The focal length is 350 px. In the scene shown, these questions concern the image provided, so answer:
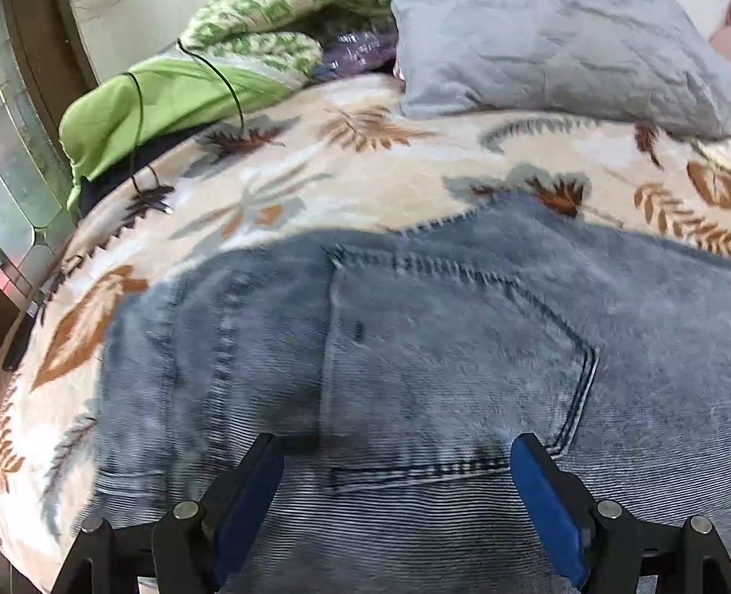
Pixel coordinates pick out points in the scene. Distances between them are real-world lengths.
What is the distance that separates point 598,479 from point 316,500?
0.388ft

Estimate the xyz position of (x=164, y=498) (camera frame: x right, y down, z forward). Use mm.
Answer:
(-90, 82, 116)

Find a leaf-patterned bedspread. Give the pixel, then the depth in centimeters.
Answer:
[291,180], 33.9 centimeters

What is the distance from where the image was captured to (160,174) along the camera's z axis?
1.289 feet

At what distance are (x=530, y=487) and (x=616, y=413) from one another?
0.086 metres

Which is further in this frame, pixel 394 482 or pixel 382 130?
pixel 382 130

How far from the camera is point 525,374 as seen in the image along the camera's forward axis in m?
0.144

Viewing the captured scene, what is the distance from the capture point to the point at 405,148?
14.14 inches

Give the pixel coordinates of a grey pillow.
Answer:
[556, 42]

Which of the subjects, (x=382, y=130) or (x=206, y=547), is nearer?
(x=206, y=547)

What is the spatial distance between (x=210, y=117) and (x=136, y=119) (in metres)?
0.119

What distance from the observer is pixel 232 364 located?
142mm

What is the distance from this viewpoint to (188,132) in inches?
16.65

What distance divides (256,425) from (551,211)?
22.7 cm

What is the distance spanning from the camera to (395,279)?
0.562ft

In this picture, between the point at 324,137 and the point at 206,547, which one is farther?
the point at 324,137

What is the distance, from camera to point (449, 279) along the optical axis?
0.177 metres

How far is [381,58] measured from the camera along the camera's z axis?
54.9cm

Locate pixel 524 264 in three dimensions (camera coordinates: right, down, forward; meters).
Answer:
(0.091, -0.021, 0.189)
